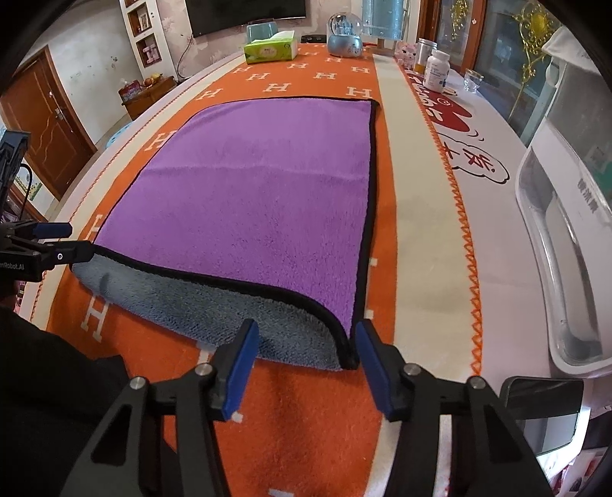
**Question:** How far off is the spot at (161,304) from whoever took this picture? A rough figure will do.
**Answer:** 0.14 m

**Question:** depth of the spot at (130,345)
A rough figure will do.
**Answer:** 0.14 m

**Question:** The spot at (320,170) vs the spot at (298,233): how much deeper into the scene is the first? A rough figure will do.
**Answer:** 0.03 m

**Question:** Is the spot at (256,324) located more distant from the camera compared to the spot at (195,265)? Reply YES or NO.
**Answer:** NO

